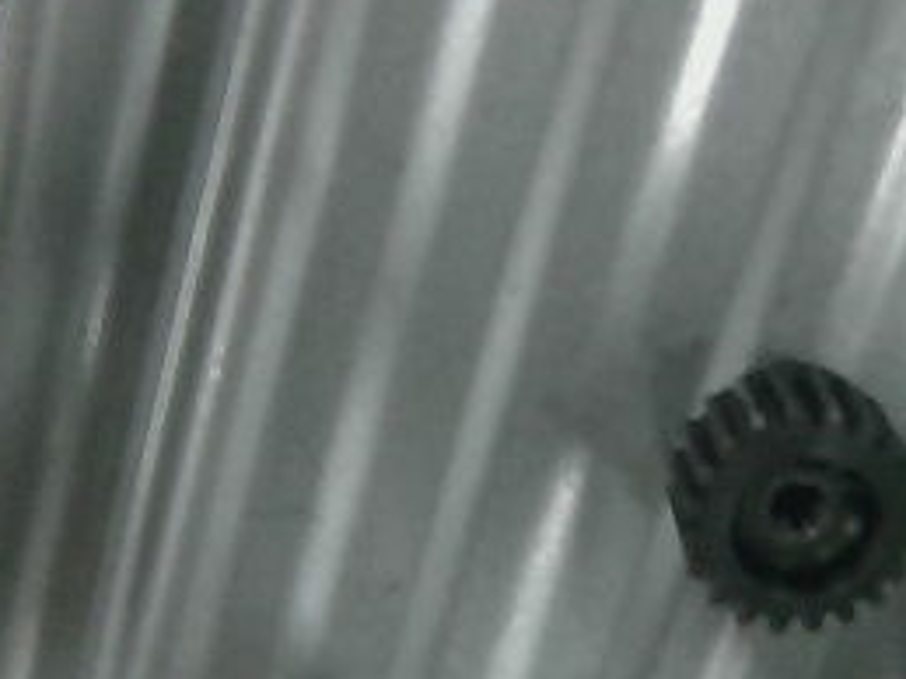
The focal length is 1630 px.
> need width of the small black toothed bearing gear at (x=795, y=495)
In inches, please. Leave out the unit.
0.8
